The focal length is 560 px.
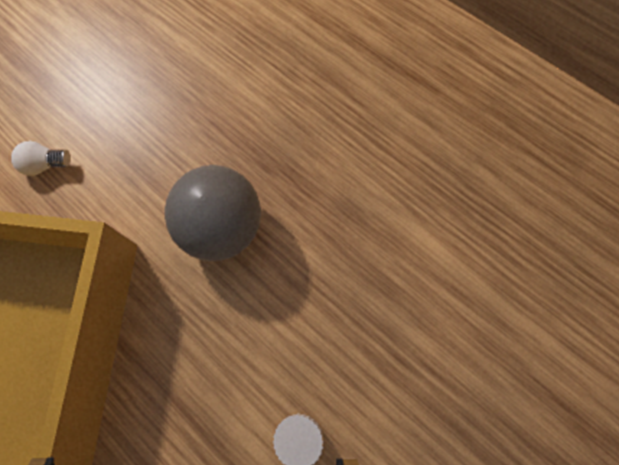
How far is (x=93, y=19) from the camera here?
39.6 cm

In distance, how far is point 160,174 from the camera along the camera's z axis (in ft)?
1.195

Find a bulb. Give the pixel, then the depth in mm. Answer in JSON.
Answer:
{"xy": [38, 158], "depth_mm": 350}

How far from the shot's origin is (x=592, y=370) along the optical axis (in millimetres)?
326

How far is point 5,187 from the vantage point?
1.203ft

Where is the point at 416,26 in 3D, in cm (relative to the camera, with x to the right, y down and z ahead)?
(7.3, -14.2, 38.2)

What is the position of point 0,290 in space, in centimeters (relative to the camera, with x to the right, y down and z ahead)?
(-19.8, 3.7, 34.6)

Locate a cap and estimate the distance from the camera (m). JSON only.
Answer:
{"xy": [297, 441], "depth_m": 0.307}

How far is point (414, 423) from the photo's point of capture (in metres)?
0.323

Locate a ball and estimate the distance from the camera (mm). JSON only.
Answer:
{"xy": [212, 213], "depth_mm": 298}

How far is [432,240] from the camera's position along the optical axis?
346 millimetres

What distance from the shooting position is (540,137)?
359 millimetres

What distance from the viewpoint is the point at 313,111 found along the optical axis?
1.215 ft
